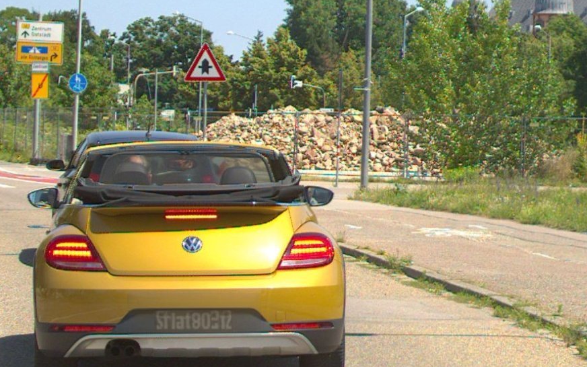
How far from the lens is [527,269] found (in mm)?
24149

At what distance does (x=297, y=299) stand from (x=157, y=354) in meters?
0.80

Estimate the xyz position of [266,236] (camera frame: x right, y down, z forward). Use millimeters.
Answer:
(-142, 285, 12473)

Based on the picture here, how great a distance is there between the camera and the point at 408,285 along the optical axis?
2256 centimetres

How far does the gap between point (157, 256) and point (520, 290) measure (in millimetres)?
9234

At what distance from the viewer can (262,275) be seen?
12.3 metres

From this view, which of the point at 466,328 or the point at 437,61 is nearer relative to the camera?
the point at 466,328

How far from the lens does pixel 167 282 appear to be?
1229 centimetres

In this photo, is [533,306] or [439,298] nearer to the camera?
[533,306]

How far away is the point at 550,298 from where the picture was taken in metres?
20.1

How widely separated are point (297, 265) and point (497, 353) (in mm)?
2968

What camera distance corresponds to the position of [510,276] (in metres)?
23.1

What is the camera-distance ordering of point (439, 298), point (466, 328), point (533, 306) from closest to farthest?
point (466, 328) → point (533, 306) → point (439, 298)

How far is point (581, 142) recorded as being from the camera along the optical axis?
68.2 m

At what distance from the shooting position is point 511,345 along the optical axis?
16.4 metres

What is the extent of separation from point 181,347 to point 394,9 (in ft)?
113

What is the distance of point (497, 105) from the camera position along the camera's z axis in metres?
69.1

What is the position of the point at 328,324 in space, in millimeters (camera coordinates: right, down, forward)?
(187, 751, 12361)

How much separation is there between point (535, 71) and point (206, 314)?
56431 millimetres

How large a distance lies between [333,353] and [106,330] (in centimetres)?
122

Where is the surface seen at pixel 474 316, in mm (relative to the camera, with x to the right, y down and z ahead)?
(1510, 1094, 19174)

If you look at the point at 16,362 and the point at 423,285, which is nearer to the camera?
the point at 16,362

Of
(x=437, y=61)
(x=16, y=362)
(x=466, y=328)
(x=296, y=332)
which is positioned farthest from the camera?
(x=437, y=61)
